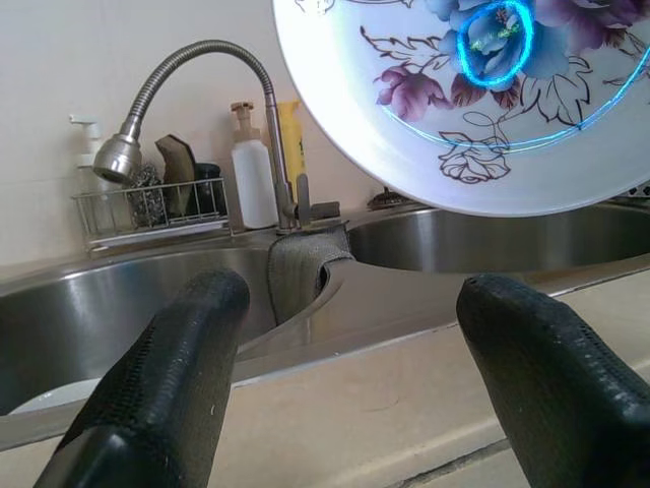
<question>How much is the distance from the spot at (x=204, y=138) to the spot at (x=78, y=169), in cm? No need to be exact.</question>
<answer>19 cm</answer>
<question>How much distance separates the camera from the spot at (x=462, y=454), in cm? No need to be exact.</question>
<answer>14 cm</answer>
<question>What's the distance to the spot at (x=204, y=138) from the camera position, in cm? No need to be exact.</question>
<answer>66 cm</answer>
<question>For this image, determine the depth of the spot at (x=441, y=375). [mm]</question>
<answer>184 mm</answer>
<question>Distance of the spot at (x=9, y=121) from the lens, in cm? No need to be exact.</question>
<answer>56 cm</answer>
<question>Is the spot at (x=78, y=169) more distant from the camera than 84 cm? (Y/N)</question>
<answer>N</answer>
